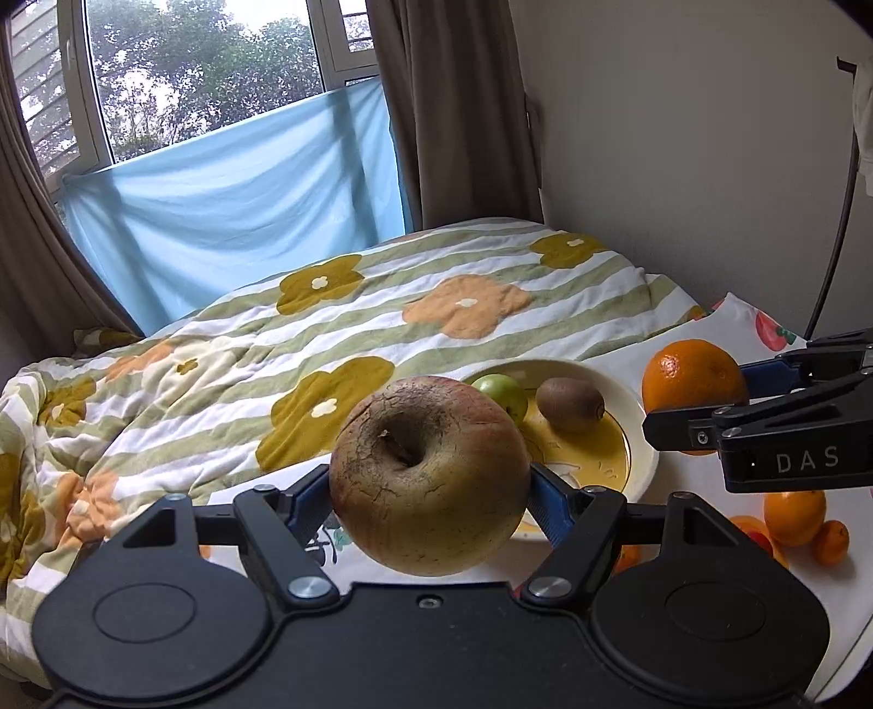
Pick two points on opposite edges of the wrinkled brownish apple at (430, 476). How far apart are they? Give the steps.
Actual size ≈ 6.5 cm
Opposite edges: (330, 461), (528, 491)
Size in pixels = √((528 - 330)² + (491 - 461)²) = 200 px
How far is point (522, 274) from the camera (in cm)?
101.1
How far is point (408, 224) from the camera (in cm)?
154.2
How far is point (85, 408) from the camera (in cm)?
78.9
